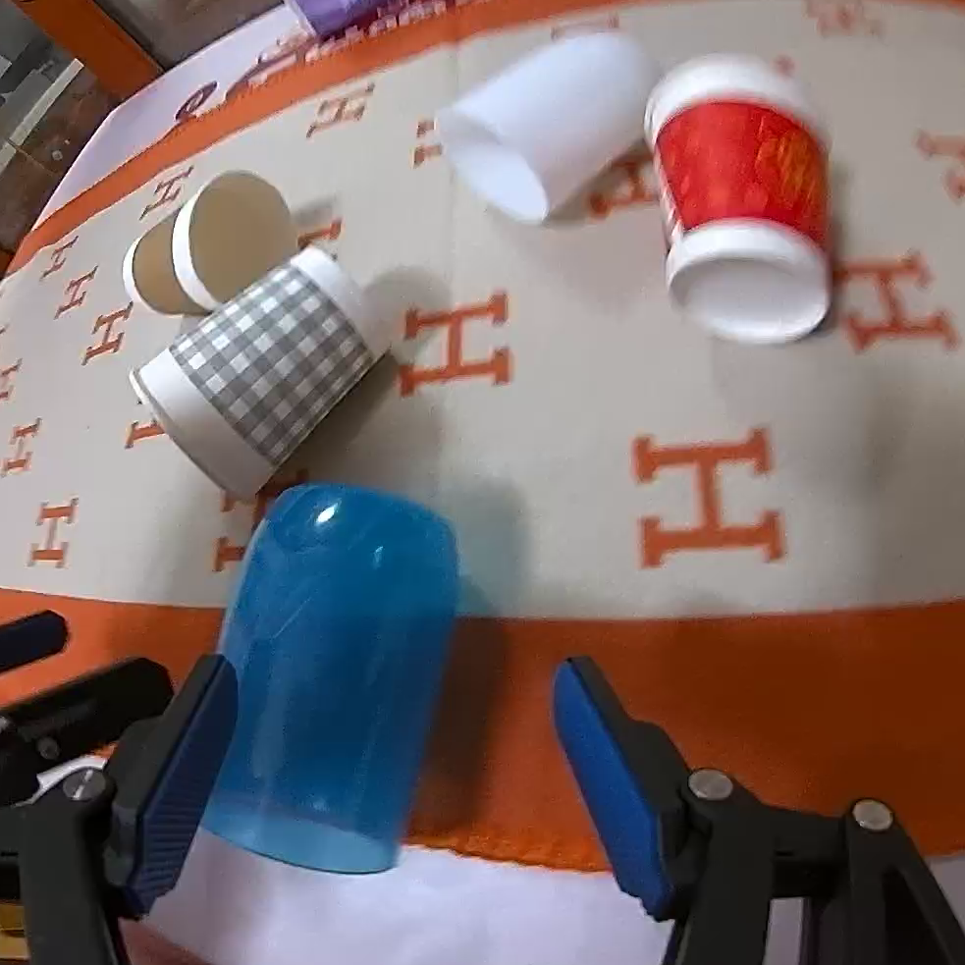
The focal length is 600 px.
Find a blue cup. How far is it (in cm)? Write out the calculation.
Position in the image: (346, 600)
Edge pixels: (219, 649), (434, 702)
Size in the image = √((434 − 219)² + (702 − 649)²) = 221 px
True size ≈ 6.0 cm
Distance = focal length × true size / size in the image = 600 × 6.0 / 221 = 16.3 cm
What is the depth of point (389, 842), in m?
0.14
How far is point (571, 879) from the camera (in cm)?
14.7
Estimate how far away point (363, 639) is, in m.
0.15
